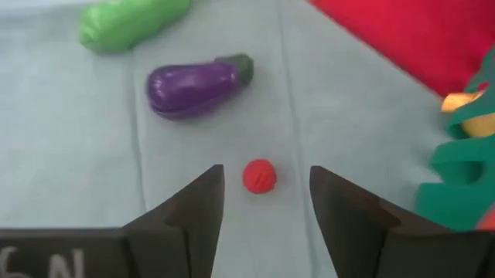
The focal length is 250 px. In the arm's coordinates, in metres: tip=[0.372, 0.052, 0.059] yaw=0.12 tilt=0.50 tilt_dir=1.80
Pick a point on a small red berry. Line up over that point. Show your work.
Small red berry: pixel (259, 177)
Where the gripper would land: (268, 177)
Gap right in the picture ≈ -0.005 m
Gap up in the picture ≈ 0.001 m
Picture right, in the arm's axes = (cos(yaw), sin(yaw)) = (cos(0.12), sin(0.12)) = (0.993, 0.120)
Picture up, in the arm's axes = (-sin(yaw), cos(yaw)) = (-0.120, 0.993)
Move = gap right · picture right + gap up · picture up = -0.005 · (0.993, 0.120) + 0.001 · (-0.120, 0.993) = (-0.005, 0.000) m
New position = tip + move = (0.372, 0.052) + (-0.005, 0.000) = (0.367, 0.052) m
Length of the move = √((-0.005)² + 0.000²) = 0.005 m
Lined up already (within 0.02 m)? 0.005 < 0.02, so yes
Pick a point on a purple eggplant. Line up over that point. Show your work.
Purple eggplant: pixel (194, 86)
Where the gripper would land: (268, 177)
Gap right in the picture ≈ -0.046 m
Gap up in the picture ≈ 0.057 m
Picture right, in the arm's axes = (cos(yaw), sin(yaw)) = (cos(0.12), sin(0.12)) = (0.993, 0.120)
Picture up, in the arm's axes = (-sin(yaw), cos(yaw)) = (-0.120, 0.993)
Move = gap right · picture right + gap up · picture up = -0.046 · (0.993, 0.120) + 0.057 · (-0.120, 0.993) = (-0.053, 0.051) m
New position = tip + move = (0.372, 0.052) + (-0.053, 0.051) = (0.319, 0.103) m
Length of the move = √((-0.053)² + 0.051²) = 0.074 m
Lined up already (within 0.02 m)? 0.074 ≥ 0.02, so no
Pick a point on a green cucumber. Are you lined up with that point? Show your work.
Green cucumber: pixel (128, 24)
Where the gripper would land: (268, 177)
Gap right in the picture ≈ -0.092 m
Gap up in the picture ≈ 0.102 m
Picture right, in the arm's axes = (cos(yaw), sin(yaw)) = (cos(0.12), sin(0.12)) = (0.993, 0.120)
Picture up, in the arm's axes = (-sin(yaw), cos(yaw)) = (-0.120, 0.993)
Move = gap right · picture right + gap up · picture up = -0.092 · (0.993, 0.120) + 0.102 · (-0.120, 0.993) = (-0.104, 0.090) m
New position = tip + move = (0.372, 0.052) + (-0.104, 0.090) = (0.268, 0.142) m
Length of the move = √((-0.104)² + 0.090²) = 0.138 m
Lined up (within 0.02 m)? 0.138 ≥ 0.02, so no
